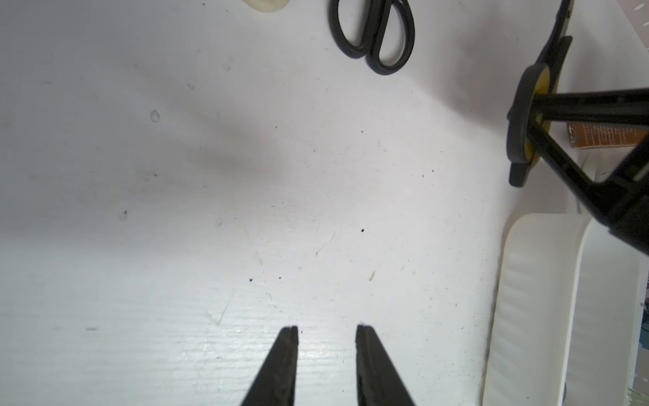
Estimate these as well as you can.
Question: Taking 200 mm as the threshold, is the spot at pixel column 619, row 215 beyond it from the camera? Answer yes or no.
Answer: No.

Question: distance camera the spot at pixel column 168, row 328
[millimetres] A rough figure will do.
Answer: 142 mm.

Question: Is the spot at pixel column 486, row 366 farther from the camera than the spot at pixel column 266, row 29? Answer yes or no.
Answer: Yes.

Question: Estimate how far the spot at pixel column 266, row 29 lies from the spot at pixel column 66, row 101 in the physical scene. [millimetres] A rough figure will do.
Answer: 103 mm.

